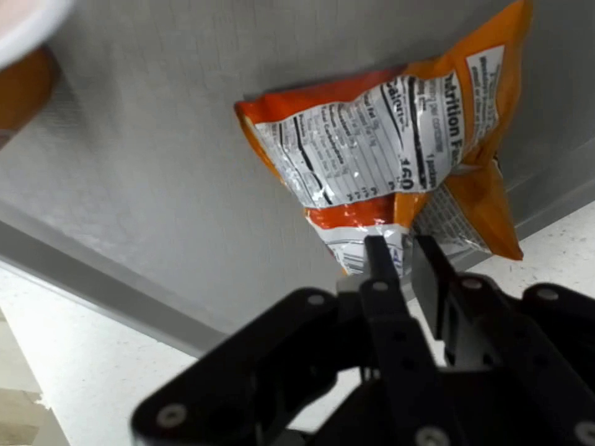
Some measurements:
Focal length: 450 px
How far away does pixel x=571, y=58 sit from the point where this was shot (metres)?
approximately 0.178 metres
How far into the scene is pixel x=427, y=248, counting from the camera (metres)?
approximately 0.151 metres
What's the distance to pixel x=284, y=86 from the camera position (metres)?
approximately 0.198 metres
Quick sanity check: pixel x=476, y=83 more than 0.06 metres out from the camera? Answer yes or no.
yes
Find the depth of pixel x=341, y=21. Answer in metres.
approximately 0.177 metres
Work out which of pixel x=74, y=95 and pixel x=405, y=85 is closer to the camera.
pixel x=405, y=85
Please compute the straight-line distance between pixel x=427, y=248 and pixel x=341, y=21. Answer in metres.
approximately 0.096 metres
